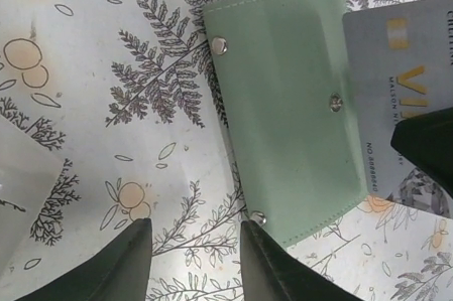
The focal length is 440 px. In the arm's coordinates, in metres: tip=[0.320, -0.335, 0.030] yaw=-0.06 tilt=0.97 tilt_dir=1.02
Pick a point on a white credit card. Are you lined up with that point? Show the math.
White credit card: at (407, 37)
Spot straight below the gripper: (163, 218)
Offset right in the image ≈ 0.070 m
Offset up in the image ≈ 0.068 m
Image right, in the arm's axes = (cos(yaw), sin(yaw)) = (cos(-0.06), sin(-0.06)) = (0.998, -0.060)
Image up, in the arm's axes = (-sin(yaw), cos(yaw)) = (0.060, 0.998)
Move = offset right * image right + offset up * image up = 0.070 * (0.998, -0.060) + 0.068 * (0.060, 0.998) = (0.074, 0.064) m
Target = tip + move = (0.320, -0.335) + (0.074, 0.064) = (0.394, -0.271) m
Distance to move = sqrt(0.074^2 + 0.064^2) = 0.098 m
Lined up (within 0.02 m)? 0.098 >= 0.02, so no
